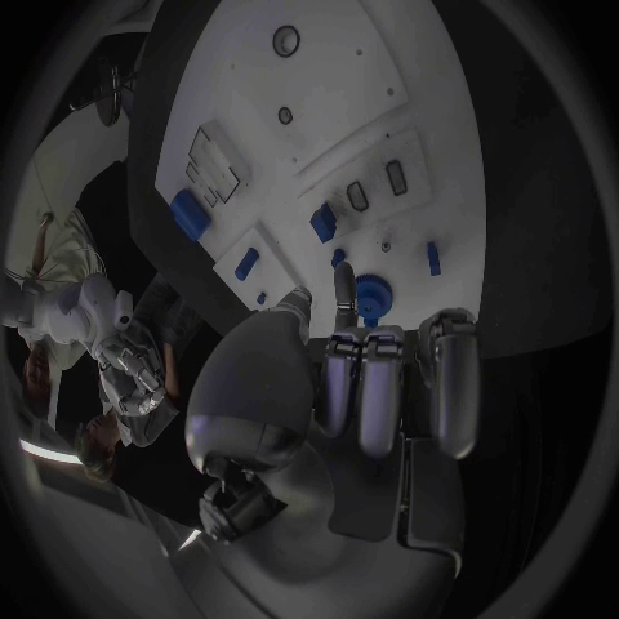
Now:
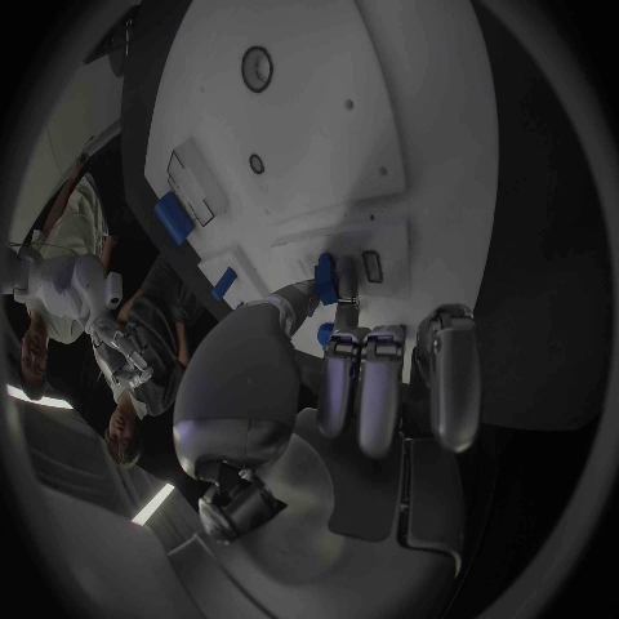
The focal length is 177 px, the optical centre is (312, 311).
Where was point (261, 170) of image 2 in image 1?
[289, 120]
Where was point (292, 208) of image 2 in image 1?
[319, 146]
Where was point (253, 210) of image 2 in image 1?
[277, 170]
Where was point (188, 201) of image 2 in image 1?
[209, 183]
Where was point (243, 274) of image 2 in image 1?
[265, 248]
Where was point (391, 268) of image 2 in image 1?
[412, 173]
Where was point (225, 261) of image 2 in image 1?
[246, 241]
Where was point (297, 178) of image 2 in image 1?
[323, 116]
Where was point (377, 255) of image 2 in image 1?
[398, 164]
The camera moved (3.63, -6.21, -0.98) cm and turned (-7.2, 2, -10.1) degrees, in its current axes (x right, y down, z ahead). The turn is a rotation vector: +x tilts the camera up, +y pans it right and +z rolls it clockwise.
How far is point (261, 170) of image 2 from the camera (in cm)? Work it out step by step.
Match in image 1: (289, 120)
Lens distortion: too large to triangulate
Estimated depth ≈ 10.5 cm
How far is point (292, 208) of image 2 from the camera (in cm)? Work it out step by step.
Match in image 1: (319, 146)
Lens distortion: too large to triangulate
Estimated depth ≈ 11.8 cm
